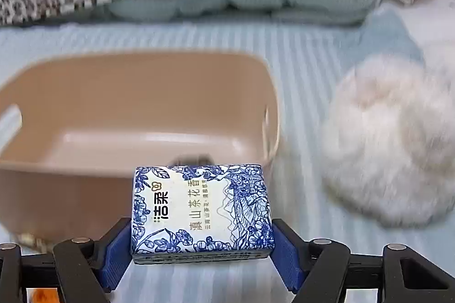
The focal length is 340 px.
Input: What's the blue-and-white tissue pack at (190, 213)'s width (cm)? Roughly is fine.
Output: 6
Input: Could you estimate how far the blue-and-white tissue pack at (190, 213) is from the camera (cm)? Roughly is fine.
Output: 13
